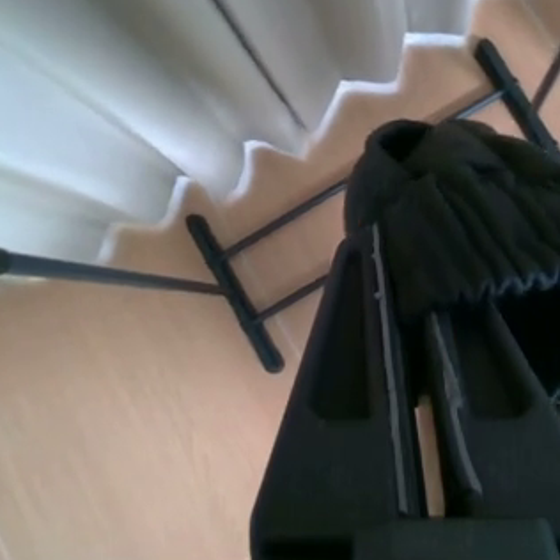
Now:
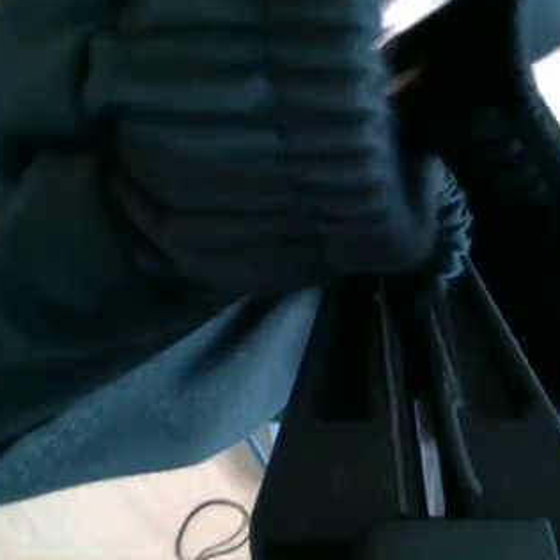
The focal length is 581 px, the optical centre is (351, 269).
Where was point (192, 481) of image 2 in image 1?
out of view
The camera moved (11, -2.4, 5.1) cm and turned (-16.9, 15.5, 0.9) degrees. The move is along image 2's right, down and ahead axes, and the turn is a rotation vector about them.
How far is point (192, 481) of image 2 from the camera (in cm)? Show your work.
Match in image 1: out of view, so can't triangulate
Depth by eye ≈ 128.6 cm
